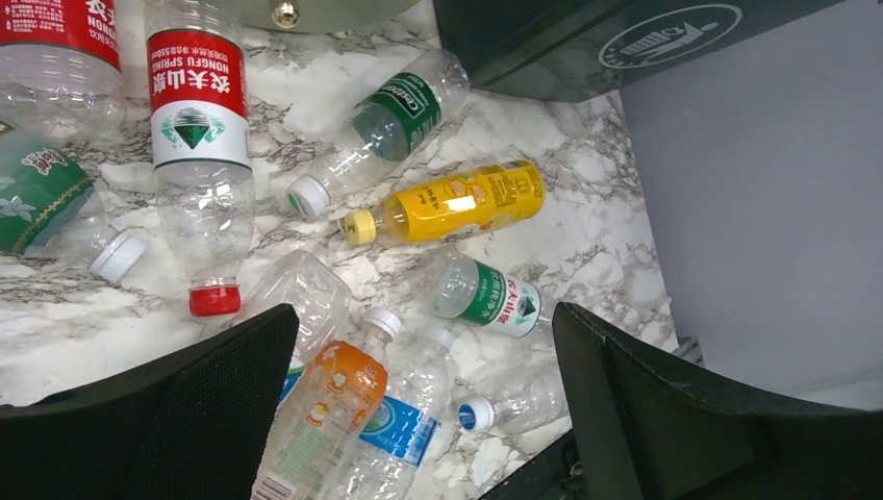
Work out how far the gripper fingertips are from the green label at x=44, y=181.
A. 23.7 centimetres
B. 14.4 centimetres
Answer:
A
would 9.8 centimetres of forward travel leave the gripper short of the yellow bottle
A. Yes
B. No
Answer:
A
Where is the yellow bottle left-right relative to the gripper fingers, and how far?
A. left by 3.6 centimetres
B. right by 3.6 centimetres
Answer:
B
